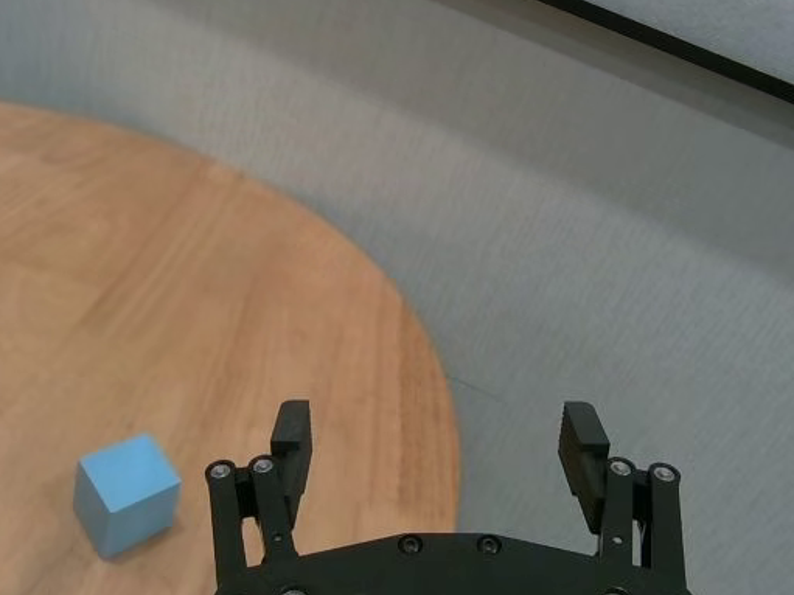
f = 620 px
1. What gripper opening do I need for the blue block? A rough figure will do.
44 millimetres
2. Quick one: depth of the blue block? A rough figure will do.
239 millimetres
